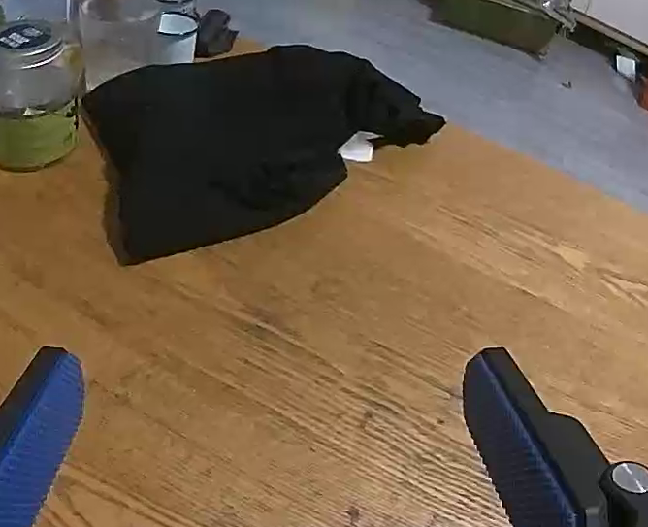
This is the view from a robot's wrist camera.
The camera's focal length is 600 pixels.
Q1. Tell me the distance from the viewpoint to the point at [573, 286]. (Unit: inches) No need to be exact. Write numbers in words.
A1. Twenty-two inches

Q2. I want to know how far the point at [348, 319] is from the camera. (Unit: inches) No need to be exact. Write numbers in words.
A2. Nineteen inches

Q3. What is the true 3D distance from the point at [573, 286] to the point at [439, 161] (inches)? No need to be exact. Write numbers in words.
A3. Eight inches

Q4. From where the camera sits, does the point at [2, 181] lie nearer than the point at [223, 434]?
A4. No

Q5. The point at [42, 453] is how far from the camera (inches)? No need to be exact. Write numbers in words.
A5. Four inches

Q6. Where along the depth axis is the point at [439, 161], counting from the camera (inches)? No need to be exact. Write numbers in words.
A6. Twenty-six inches

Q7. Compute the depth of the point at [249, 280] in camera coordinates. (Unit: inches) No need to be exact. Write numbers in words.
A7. Nineteen inches

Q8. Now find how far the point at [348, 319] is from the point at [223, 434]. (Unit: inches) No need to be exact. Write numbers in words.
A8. Six inches

